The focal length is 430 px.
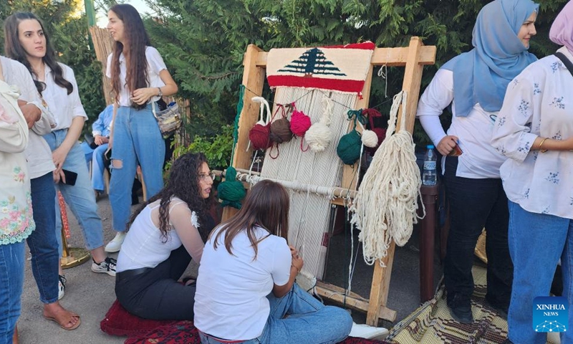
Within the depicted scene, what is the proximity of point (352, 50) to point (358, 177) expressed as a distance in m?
0.71

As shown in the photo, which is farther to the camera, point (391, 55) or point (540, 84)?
point (391, 55)

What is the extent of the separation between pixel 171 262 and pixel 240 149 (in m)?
0.84

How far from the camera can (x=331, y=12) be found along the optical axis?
8.79 feet

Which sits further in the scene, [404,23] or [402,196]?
[404,23]

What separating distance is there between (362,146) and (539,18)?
1276 millimetres

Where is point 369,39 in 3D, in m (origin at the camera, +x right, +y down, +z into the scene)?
(0.55, -0.88, 2.86)

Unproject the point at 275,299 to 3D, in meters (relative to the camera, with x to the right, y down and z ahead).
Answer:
(-0.05, 0.63, 2.12)

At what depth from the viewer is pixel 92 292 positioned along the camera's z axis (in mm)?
2812

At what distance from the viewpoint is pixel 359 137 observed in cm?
232

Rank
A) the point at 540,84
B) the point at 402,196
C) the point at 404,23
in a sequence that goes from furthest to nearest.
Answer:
the point at 404,23
the point at 402,196
the point at 540,84

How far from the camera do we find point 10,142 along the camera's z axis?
1.57 meters

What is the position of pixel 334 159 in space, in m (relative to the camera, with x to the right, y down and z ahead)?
(0.27, -0.07, 2.44)

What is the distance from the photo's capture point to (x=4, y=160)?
1643 millimetres

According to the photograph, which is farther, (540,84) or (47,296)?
(47,296)

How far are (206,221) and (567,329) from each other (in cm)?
178

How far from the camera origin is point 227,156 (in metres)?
3.58

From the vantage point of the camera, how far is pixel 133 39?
284cm

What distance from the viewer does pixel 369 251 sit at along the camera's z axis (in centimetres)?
218

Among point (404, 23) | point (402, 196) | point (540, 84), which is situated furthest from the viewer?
point (404, 23)

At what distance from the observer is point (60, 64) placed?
2.65 meters

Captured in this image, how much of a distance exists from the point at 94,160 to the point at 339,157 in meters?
3.28

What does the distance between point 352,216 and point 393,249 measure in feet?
0.97
